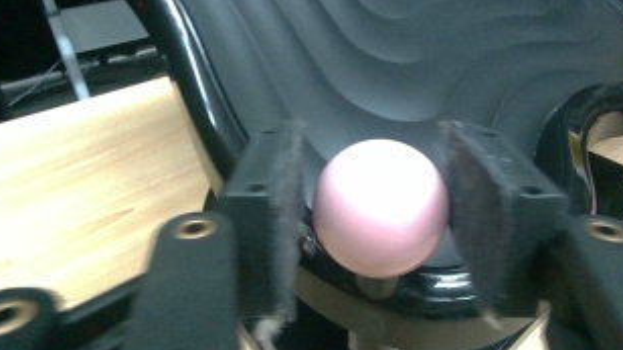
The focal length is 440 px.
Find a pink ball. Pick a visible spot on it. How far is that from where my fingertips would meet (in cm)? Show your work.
Where the fingertips would meet: at (371, 173), depth ≈ 11.4 cm
Pink ball: at (379, 203), depth ≈ 8.2 cm
Forward = object depth − fingertip depth = 8.2 − 11.4 = -3.2 cm
Right of the fingertips ≈ -0.1 cm
Down from the fingertips ≈ 0.4 cm
Distance = √(forward² + right² + down²) = √((-3.2)² + (-0.1)² + 0.4²) = 3.2 cm
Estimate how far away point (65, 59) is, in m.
1.465
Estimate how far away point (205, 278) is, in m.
0.059
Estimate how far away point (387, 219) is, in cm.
8.1
